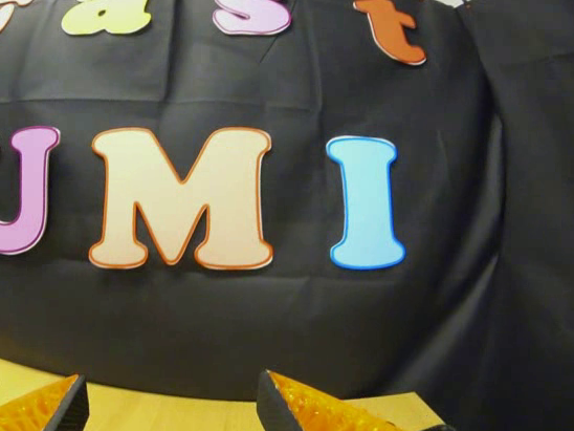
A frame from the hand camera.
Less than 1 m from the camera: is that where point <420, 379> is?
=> Yes.
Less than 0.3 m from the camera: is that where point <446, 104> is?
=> No.
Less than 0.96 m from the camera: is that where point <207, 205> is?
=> Yes.
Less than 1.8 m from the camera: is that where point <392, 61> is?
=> Yes.
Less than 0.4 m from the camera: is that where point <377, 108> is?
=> No.
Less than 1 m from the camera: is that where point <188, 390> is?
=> Yes.
